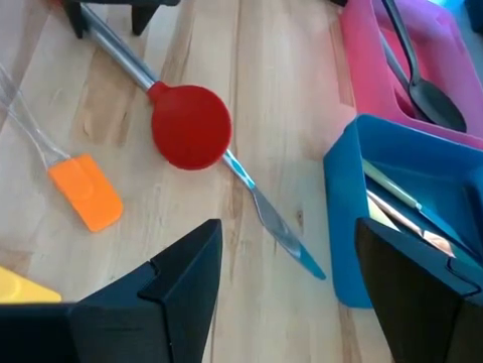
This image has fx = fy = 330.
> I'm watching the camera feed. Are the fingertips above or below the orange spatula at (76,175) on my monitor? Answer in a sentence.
The fingertips appear below the orange spatula at (76,175) in the frame.
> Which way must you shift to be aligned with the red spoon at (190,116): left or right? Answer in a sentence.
In the photo, the red spoon at (190,116) is found to the left of the gripper.
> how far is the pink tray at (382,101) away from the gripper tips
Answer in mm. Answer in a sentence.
The separation between the fingertips and the pink tray at (382,101) measures 329 millimeters.
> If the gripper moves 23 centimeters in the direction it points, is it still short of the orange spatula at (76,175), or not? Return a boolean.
false
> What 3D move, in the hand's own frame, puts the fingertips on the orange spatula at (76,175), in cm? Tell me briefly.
Go 15.4 centimeters left, 3.0 centimeters down and 13.8 centimeters forward.
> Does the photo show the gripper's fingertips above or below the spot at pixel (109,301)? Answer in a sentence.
The gripper's fingertips appear above the spot at pixel (109,301) in the photo.
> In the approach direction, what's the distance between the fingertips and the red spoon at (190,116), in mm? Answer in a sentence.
Moving straight along its axis, the tool tip reaches the level of the red spoon at (190,116) after 182 millimeters.
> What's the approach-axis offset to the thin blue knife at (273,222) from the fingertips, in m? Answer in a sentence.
Looking down the gripper's axis, the fingertips are behind the thin blue knife at (273,222) by 0.183 meters.
